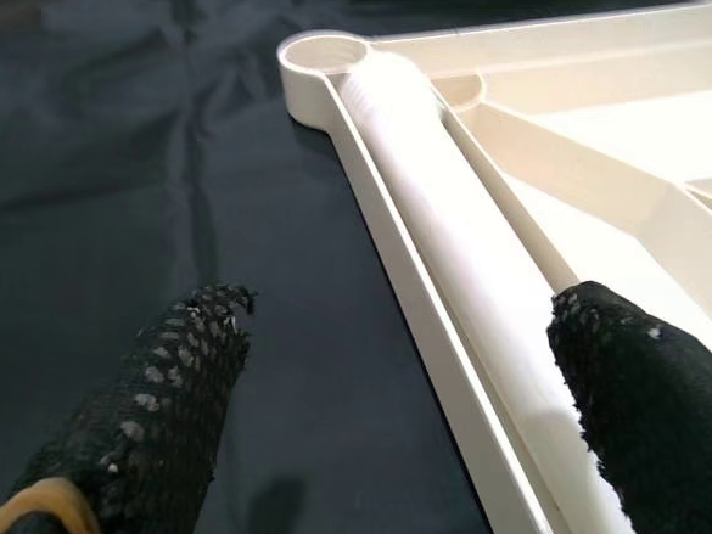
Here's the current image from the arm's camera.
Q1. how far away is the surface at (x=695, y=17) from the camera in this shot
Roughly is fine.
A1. about 29 centimetres

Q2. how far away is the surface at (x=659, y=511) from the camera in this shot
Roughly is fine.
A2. about 7 centimetres

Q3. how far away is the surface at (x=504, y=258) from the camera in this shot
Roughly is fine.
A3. about 17 centimetres

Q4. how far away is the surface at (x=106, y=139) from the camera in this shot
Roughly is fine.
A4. about 28 centimetres

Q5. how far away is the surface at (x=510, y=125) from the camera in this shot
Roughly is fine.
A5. about 25 centimetres

